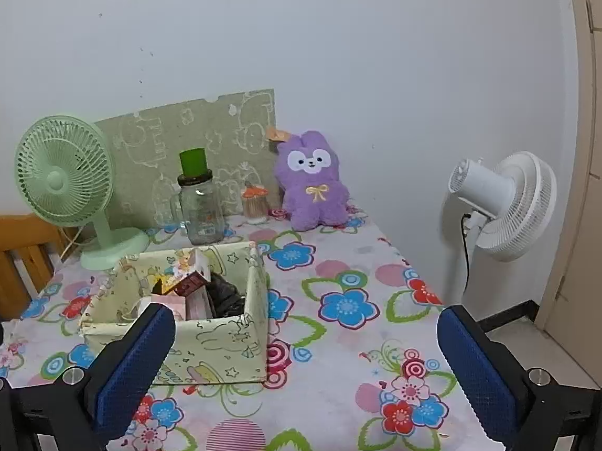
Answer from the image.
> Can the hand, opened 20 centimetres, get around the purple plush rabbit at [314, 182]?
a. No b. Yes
b
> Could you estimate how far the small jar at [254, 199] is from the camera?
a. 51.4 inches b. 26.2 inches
b
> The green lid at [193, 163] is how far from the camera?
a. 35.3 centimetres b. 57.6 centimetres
b
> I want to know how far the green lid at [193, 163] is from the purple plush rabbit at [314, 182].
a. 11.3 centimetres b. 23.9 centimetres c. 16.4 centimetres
b
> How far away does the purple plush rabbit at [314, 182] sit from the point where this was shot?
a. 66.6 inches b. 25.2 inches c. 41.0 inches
b
